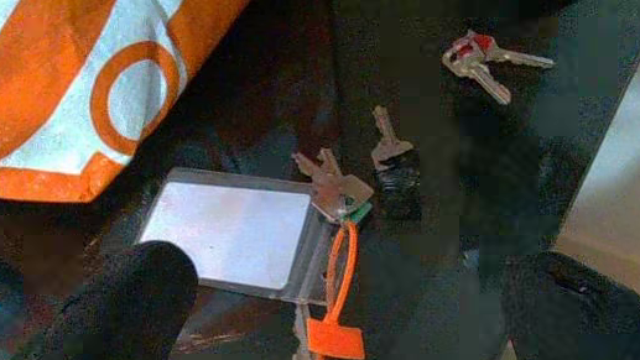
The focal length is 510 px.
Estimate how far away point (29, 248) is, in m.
0.278
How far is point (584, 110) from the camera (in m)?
0.246
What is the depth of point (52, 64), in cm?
22.2
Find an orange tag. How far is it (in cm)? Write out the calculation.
Location: (334, 340)
Opposite edges: (309, 335), (363, 346)
Size in pixels = √((363 - 309)² + (346 - 335)²) = 55 px
True size ≈ 2.3 cm
Distance = focal length · true size / size in pixels = 510 · 2.3 / 55 = 21.3 cm
